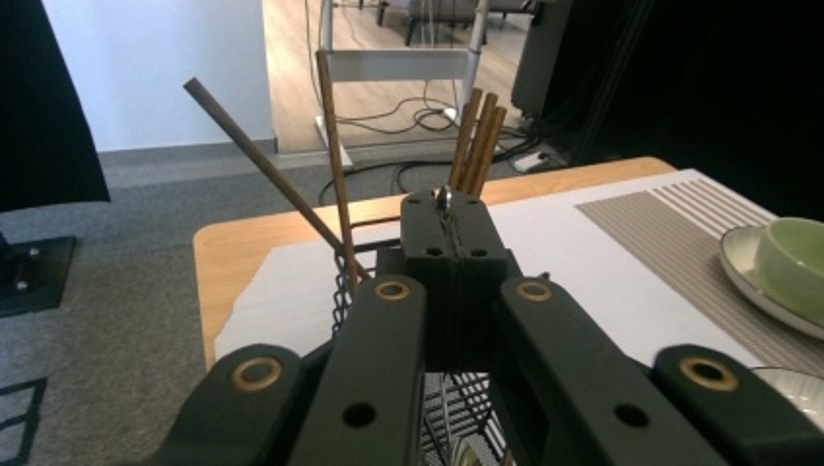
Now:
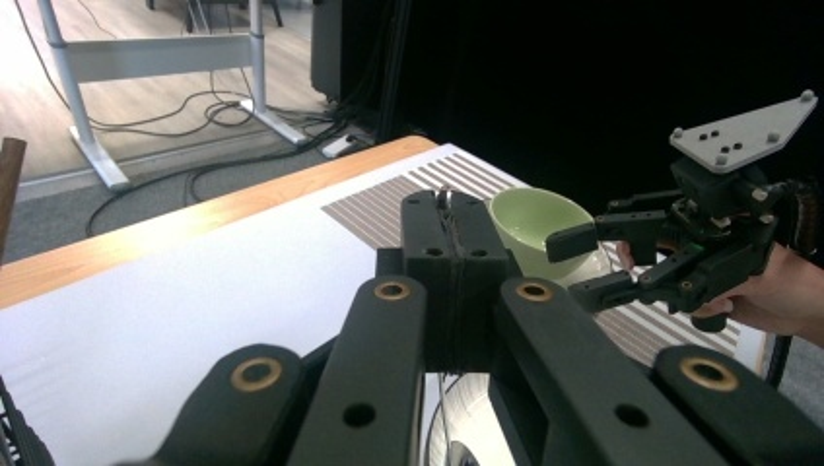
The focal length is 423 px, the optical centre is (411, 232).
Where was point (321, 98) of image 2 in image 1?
[517, 114]
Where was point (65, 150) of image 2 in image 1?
[310, 134]
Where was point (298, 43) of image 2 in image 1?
[499, 61]
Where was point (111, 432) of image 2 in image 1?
hidden
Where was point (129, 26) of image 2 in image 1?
[362, 39]
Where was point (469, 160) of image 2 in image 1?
[715, 187]
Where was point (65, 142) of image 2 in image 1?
[310, 128]
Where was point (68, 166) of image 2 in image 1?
[311, 146]
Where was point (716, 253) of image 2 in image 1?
out of view
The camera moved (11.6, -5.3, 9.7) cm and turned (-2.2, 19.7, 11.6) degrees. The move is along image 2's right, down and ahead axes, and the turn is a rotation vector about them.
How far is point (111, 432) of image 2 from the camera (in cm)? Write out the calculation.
In image 1: hidden, so can't triangulate
Depth by eye: about 28.3 cm
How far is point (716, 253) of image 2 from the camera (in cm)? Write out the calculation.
In image 1: out of view, so can't triangulate
Depth by eye: about 25.9 cm
